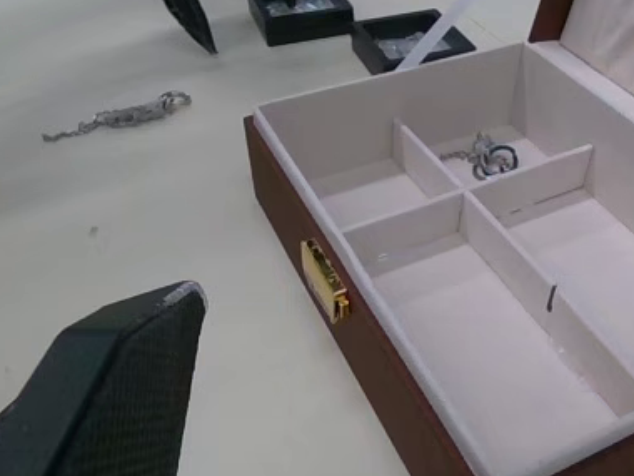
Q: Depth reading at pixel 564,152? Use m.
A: 0.346 m
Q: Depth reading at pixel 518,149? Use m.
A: 0.368 m
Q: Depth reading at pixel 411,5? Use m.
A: 0.530 m
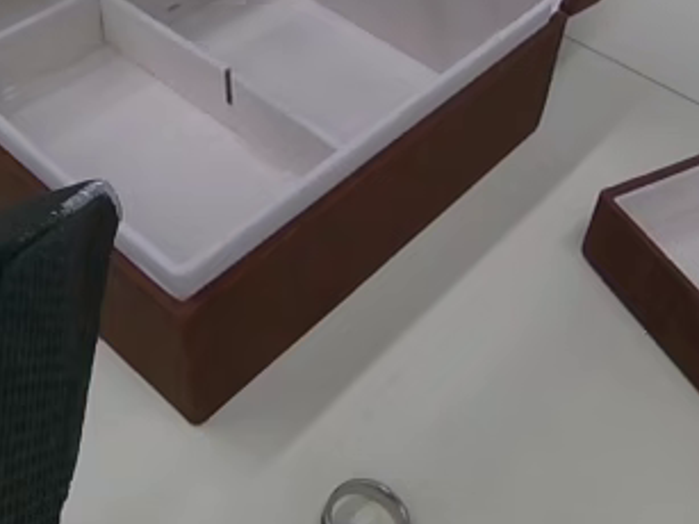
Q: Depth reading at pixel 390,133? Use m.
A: 0.246 m
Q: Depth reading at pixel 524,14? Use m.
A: 0.279 m
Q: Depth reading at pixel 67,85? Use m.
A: 0.321 m
